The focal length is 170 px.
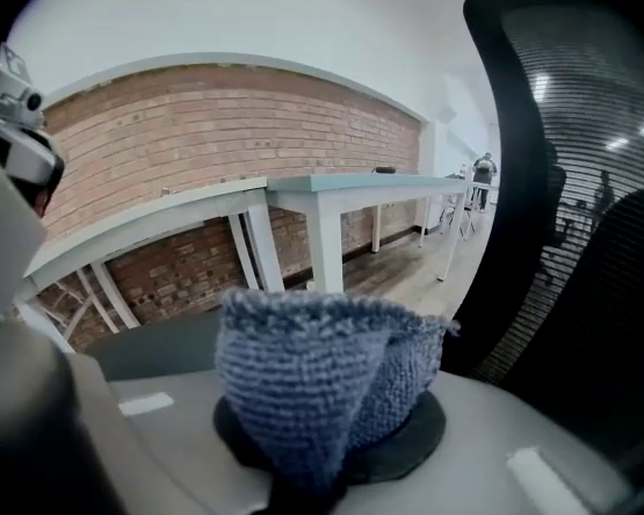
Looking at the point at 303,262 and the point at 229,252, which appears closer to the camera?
the point at 229,252

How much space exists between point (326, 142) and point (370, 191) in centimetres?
99.5

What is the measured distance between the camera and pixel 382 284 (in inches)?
48.98

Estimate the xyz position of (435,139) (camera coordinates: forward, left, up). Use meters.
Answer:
(1.601, -1.296, 1.397)

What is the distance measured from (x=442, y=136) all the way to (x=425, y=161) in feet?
1.496

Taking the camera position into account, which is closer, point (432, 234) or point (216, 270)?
point (216, 270)

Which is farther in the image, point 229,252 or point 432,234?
point 432,234

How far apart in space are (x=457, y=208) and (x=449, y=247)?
11.52 inches

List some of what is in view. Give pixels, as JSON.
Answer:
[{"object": "folded wad", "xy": [309, 376]}]

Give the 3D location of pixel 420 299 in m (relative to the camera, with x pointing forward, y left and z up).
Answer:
(1.047, -0.656, -0.281)

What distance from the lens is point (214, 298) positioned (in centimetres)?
99.3

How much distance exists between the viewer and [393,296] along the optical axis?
111.0 centimetres

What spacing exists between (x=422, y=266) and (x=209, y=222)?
5.316 ft

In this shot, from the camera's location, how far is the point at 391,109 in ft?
4.378

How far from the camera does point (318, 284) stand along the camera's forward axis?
0.420m

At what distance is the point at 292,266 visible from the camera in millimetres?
1275

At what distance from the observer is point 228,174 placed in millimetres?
839

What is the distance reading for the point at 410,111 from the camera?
1361 millimetres
